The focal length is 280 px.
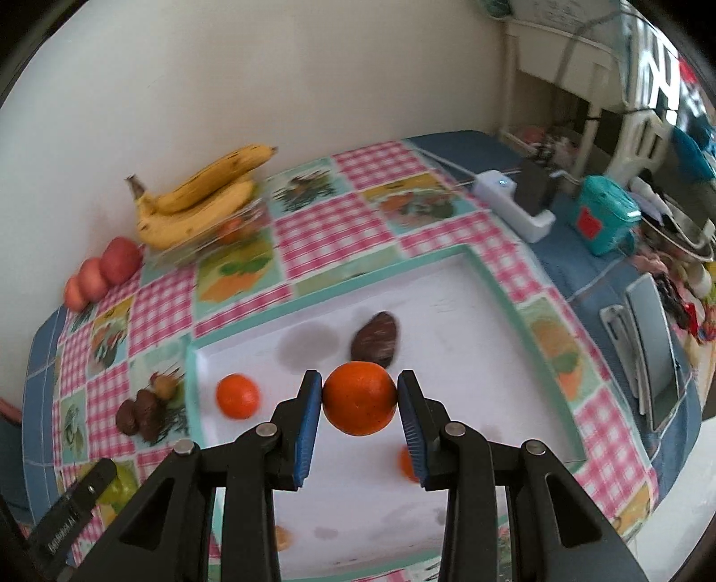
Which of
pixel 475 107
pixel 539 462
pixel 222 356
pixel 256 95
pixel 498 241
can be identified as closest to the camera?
pixel 539 462

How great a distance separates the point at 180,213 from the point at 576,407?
1.673 feet

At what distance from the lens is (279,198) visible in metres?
0.38

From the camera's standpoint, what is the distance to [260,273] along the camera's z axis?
297mm

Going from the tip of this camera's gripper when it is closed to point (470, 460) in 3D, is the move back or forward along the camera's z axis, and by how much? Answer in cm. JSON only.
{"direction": "back", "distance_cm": 6.9}

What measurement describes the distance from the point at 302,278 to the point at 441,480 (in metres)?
0.25

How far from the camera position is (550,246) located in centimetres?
27.5

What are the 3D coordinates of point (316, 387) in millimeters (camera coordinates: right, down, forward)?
(-16, 32, 106)

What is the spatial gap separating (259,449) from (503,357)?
21.8 centimetres

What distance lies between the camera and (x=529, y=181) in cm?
24.3

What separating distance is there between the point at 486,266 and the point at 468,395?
118mm

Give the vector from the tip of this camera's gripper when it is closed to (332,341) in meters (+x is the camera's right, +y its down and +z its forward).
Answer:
(-0.023, -0.006, 0.117)

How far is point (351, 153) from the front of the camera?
417mm

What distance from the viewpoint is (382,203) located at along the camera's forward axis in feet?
1.11

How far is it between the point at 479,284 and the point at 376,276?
0.10 metres

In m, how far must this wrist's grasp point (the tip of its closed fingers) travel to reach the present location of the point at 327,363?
0.11

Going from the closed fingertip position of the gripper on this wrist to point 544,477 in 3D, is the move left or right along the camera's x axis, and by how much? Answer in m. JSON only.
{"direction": "right", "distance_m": 0.048}

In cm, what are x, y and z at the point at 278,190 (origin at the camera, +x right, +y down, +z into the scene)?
(-12.4, -18.5, 39.5)

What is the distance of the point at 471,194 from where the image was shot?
334mm

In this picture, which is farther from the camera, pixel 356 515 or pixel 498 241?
pixel 498 241

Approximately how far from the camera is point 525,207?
271 millimetres

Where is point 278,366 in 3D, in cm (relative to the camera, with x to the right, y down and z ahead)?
(-7.2, 5.4, 24.0)

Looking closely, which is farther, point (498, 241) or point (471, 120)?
point (471, 120)

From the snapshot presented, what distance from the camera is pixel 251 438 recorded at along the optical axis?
0.231ft

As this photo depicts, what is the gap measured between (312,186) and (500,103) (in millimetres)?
459

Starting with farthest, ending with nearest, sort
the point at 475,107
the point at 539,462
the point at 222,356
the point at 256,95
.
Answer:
the point at 475,107, the point at 256,95, the point at 222,356, the point at 539,462

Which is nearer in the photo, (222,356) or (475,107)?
(222,356)
